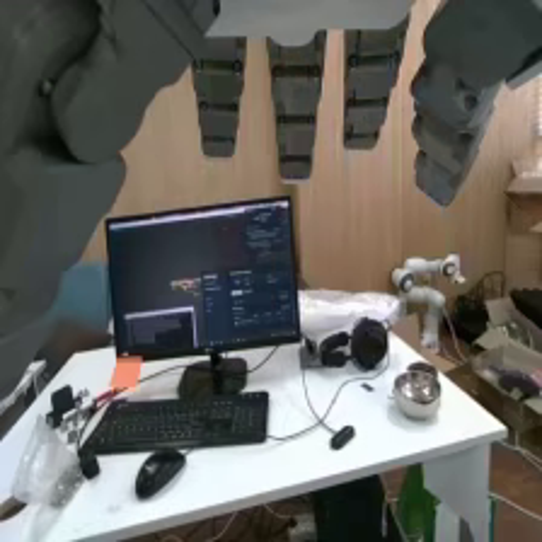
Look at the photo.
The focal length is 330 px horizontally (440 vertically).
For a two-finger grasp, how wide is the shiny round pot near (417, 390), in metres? 0.101 metres
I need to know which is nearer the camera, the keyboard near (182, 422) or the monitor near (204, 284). the keyboard
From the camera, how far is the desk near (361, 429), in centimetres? 76.1 centimetres
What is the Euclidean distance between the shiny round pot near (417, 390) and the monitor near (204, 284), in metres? 0.596 metres
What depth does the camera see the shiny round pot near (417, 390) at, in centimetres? 78.6 centimetres
